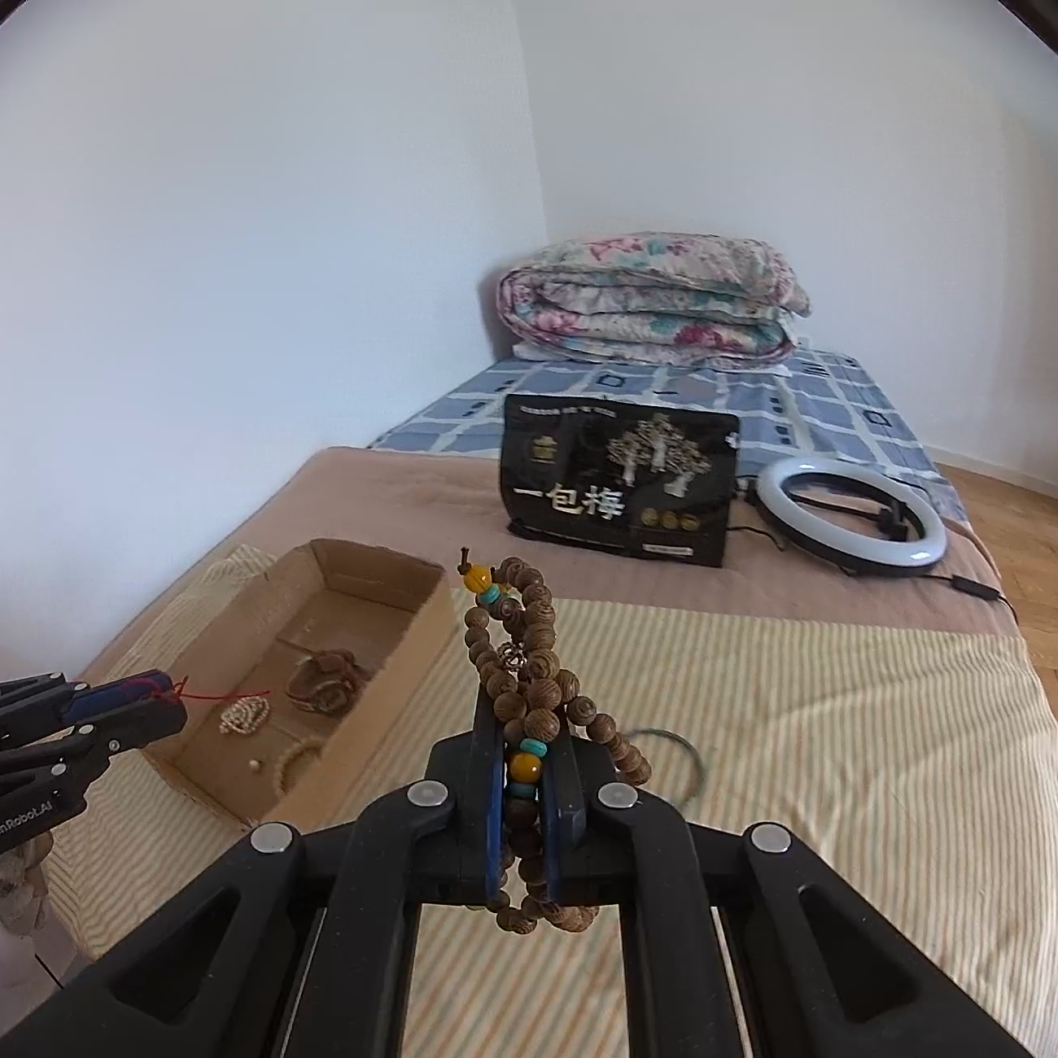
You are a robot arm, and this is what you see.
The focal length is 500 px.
Q: How far away does the striped cloth @ (911, 754) sit from the point where this was shot?
A: 26 centimetres
Q: Can you estimate how wide the black snack bag @ (612, 475) actually is?
A: 15 centimetres
